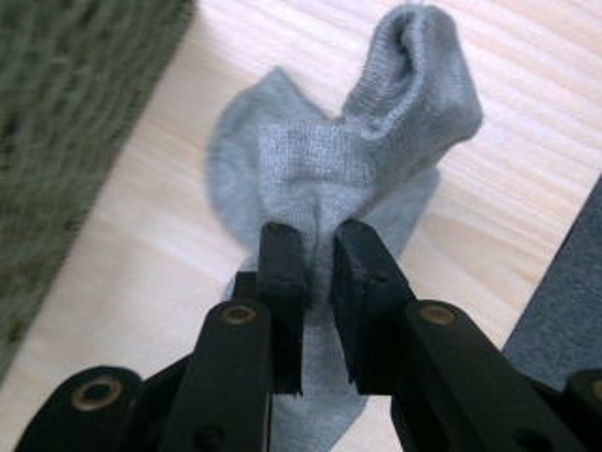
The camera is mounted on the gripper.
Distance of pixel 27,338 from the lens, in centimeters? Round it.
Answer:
18 cm
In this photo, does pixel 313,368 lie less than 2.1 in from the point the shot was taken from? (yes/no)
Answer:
no
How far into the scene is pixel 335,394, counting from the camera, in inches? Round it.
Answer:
5 in
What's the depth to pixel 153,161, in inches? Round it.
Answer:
7 in
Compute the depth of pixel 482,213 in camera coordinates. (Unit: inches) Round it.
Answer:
7 in
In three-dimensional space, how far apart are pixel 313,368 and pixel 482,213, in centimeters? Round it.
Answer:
11 cm
